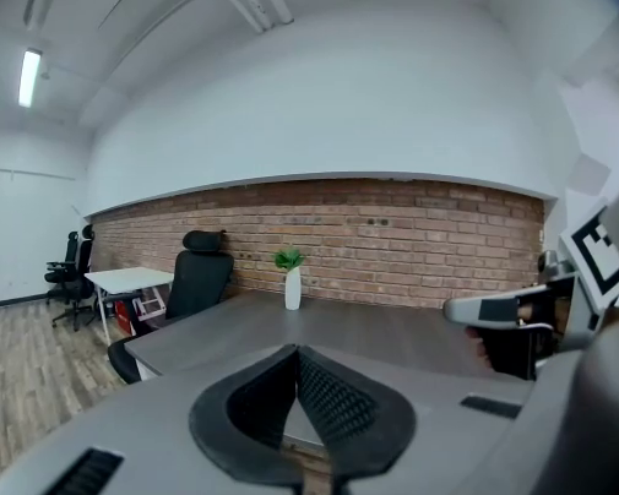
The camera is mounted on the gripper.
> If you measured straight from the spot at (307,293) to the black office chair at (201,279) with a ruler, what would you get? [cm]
66.8cm
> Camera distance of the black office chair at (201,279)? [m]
1.042m
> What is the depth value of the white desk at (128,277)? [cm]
108.3cm
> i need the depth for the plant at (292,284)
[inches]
33.0in
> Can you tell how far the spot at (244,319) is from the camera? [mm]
696mm
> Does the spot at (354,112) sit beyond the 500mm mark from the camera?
yes
